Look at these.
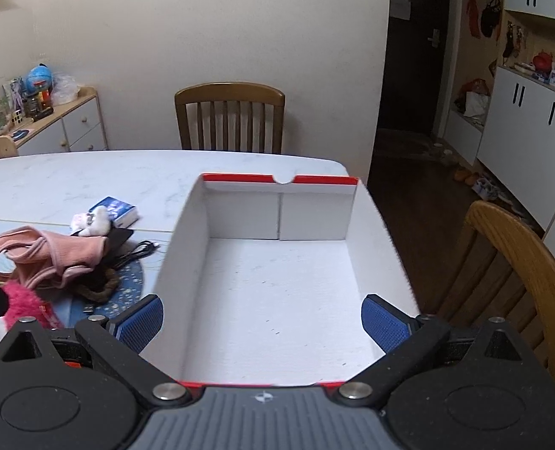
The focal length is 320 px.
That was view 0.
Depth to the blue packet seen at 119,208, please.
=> 460mm
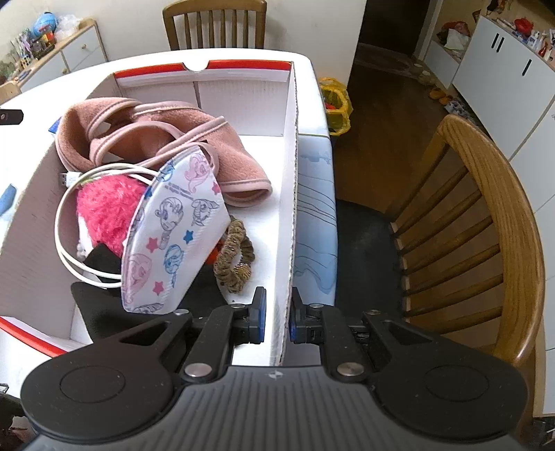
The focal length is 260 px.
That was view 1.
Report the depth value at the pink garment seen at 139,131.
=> 176mm
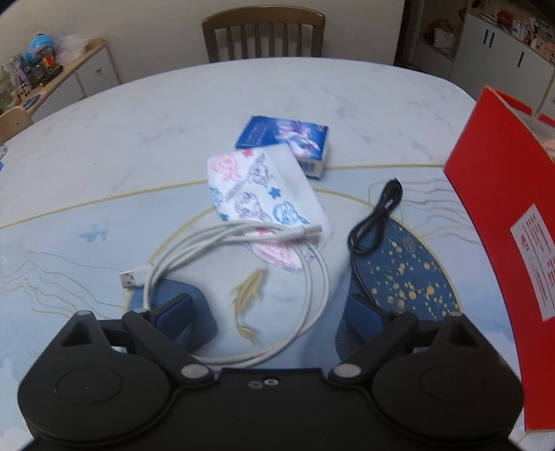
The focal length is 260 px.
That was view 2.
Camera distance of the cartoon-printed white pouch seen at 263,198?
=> 190mm
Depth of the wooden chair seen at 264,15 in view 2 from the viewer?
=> 672mm
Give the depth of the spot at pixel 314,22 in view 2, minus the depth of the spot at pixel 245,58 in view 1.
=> 265mm
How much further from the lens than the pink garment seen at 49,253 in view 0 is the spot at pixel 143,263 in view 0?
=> 103mm
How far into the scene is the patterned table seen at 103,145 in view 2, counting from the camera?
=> 259mm
